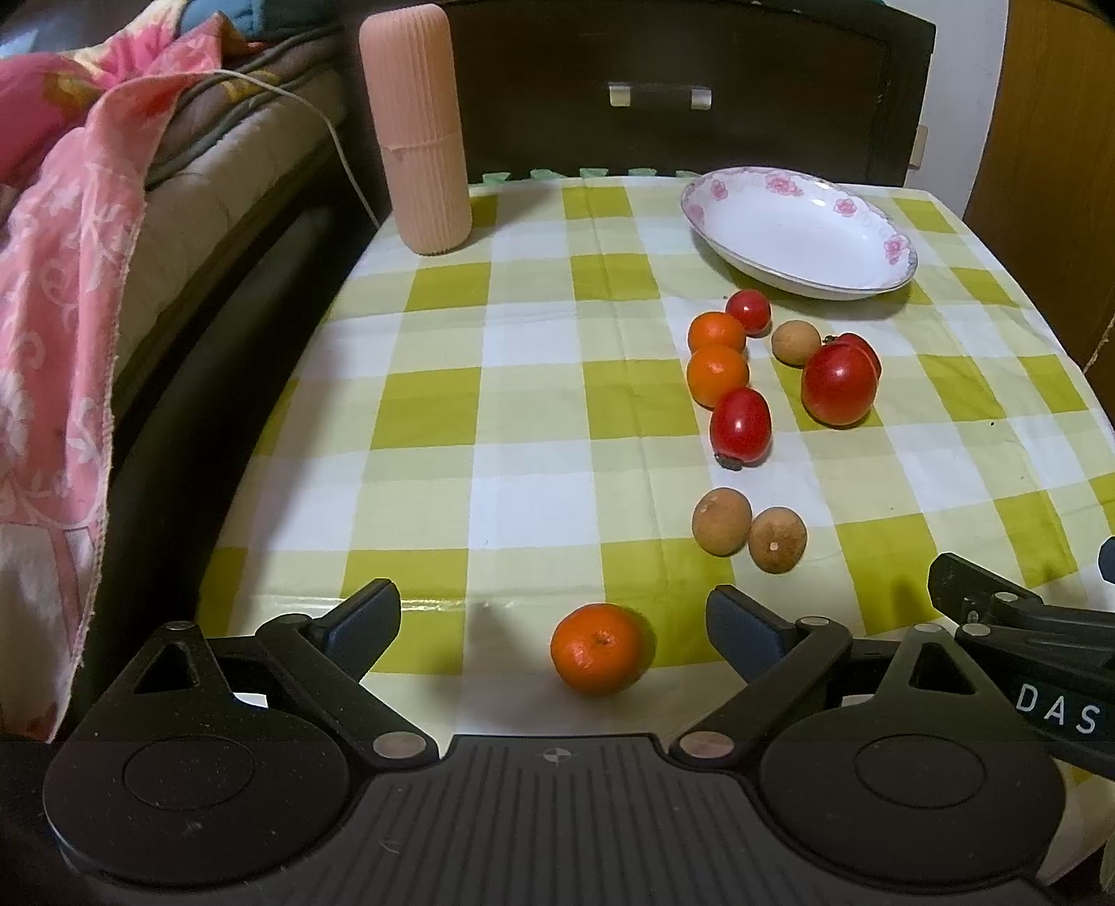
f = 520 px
Measured side to side, is the mandarin at 598,649 larger than 62 millimeters? (Y/N) -> N
What's the z-distance of the small brown fruits at 722,521 from the camera, in mm? -> ~206 millimeters
How far back from the lens is the pink case at 422,133, in mm? -> ~282 millimeters
